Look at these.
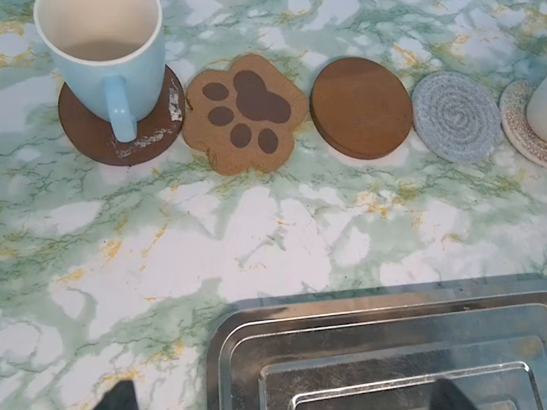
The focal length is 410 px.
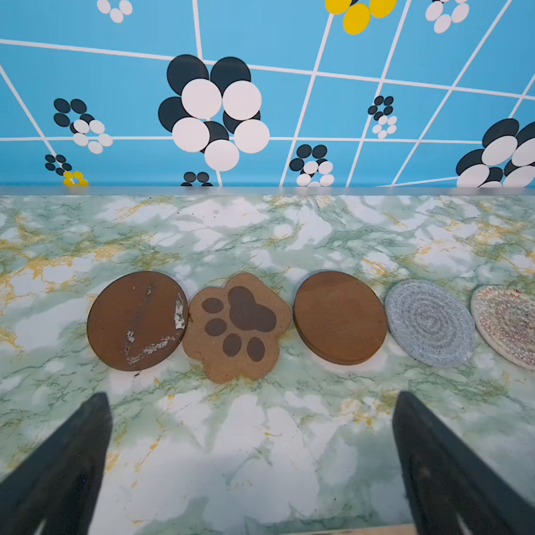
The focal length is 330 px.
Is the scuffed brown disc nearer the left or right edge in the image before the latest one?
Right.

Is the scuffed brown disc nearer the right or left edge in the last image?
Left.

